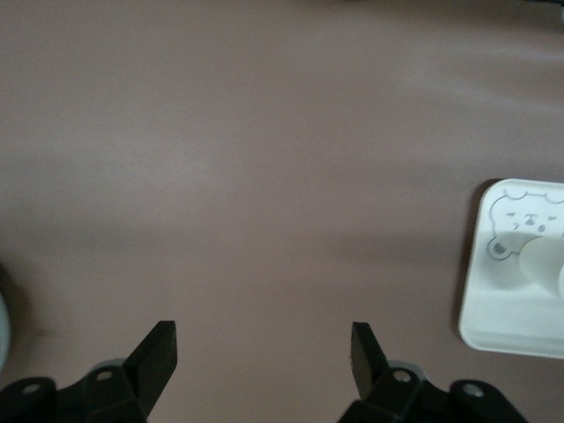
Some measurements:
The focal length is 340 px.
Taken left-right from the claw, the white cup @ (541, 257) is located 0.33 metres right.
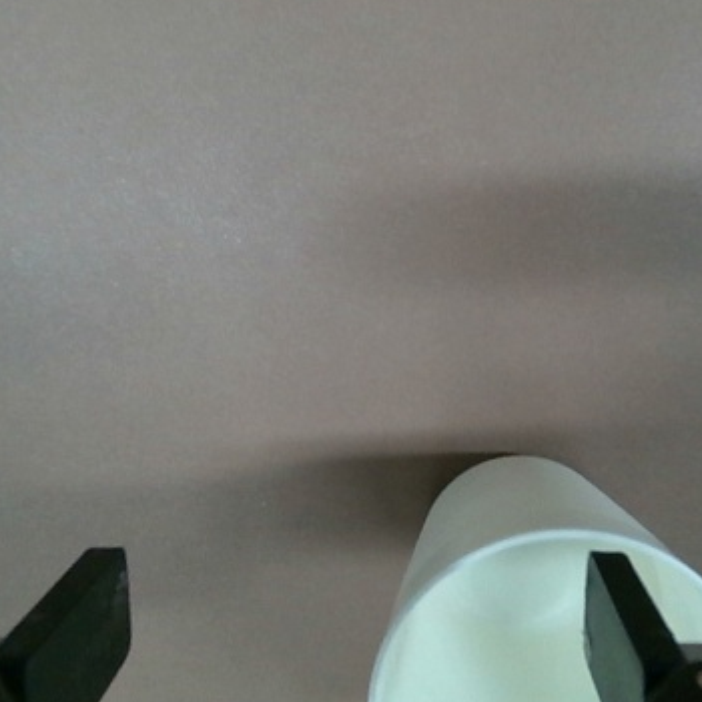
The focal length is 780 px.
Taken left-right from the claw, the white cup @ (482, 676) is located 0.03 metres right.
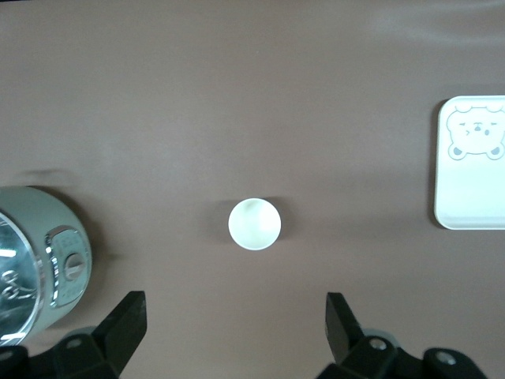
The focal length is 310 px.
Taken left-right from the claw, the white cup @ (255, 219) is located 0.01 metres right.
